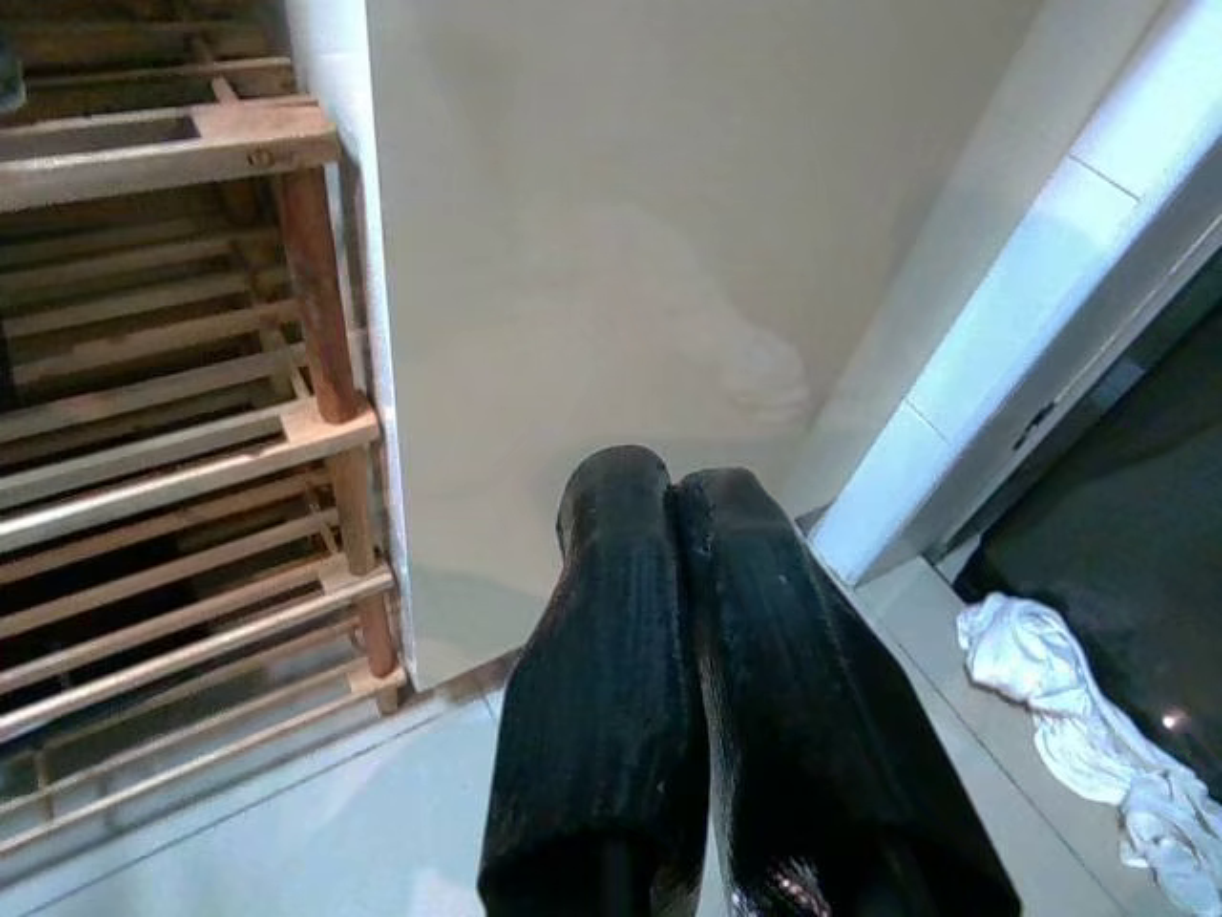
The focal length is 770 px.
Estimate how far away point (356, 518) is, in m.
0.567
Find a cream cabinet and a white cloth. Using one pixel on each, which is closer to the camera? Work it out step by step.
Cream cabinet: at (631, 287), depth ≈ 46.9 cm
White cloth: at (1074, 726), depth ≈ 93.4 cm
Depths: 46.9 < 93.4
Answer: cream cabinet
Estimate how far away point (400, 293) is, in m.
0.384
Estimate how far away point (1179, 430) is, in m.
0.816
